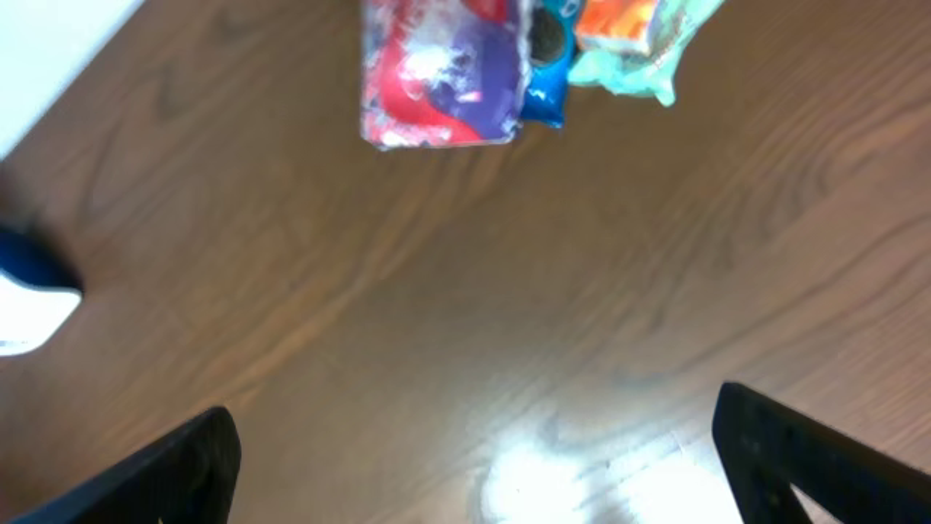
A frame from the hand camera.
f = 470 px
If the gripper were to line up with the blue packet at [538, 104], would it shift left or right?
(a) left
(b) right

b

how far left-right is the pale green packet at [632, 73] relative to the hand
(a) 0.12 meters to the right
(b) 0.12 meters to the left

a

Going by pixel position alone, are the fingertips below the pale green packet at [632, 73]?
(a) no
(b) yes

b

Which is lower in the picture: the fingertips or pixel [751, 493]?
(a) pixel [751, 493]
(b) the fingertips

a

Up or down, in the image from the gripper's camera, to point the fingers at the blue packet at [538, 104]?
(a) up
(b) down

a

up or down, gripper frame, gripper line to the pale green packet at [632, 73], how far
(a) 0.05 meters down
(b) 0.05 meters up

b

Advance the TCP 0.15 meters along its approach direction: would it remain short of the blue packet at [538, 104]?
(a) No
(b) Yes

b

